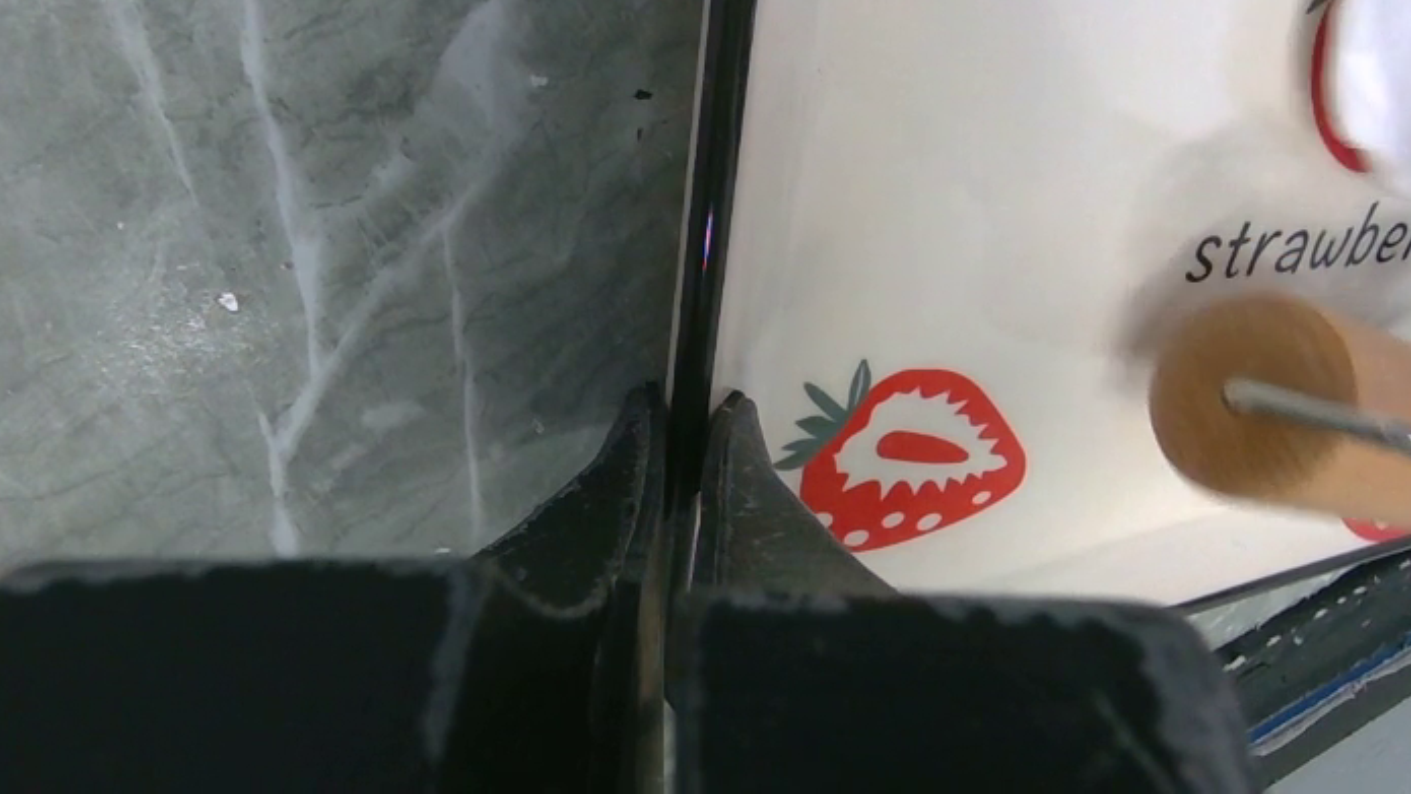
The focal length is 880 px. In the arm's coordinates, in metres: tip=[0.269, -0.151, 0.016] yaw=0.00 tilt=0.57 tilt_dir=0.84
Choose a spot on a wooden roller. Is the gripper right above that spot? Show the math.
Wooden roller: pixel (1261, 338)
Where the gripper would land: (684, 390)
Offset right in the picture ≈ 0.113 m
Offset up in the picture ≈ 0.001 m
Picture right, in the arm's axes = (cos(yaw), sin(yaw)) = (cos(0.00), sin(0.00)) = (1.000, 0.000)
Picture up, in the arm's axes = (-sin(yaw), cos(yaw)) = (0.000, 1.000)
Move = offset right × picture right + offset up × picture up = 0.113 × (1.000, 0.000) + 0.001 × (0.000, 1.000) = (0.113, 0.001) m
Goal = tip + move = (0.269, -0.151) + (0.113, 0.001) = (0.382, -0.150) m
Length of the move = √(0.113² + 0.001²) = 0.113 m
Lined up (within 0.02 m)? 0.113 ≥ 0.02, so no
